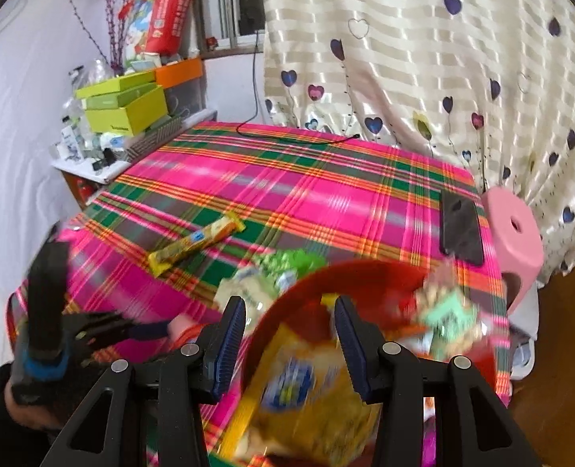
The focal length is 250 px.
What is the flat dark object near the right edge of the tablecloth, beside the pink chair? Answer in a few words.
A black phone, lying flat
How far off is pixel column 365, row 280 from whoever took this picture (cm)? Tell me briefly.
23.0 cm or so.
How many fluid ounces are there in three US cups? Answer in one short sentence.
Three US cups hold 24 US fluid ounces.
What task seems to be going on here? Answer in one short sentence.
The robot seems to be sorting snack packets into or out of a round container on the table.
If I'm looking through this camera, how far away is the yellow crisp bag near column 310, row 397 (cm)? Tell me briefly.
The depth is 11.4 cm.
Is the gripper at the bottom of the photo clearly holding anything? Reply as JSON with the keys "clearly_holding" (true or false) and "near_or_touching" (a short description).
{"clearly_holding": false, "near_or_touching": "a large shiny yellow bag between the fingers, possibly touched"}
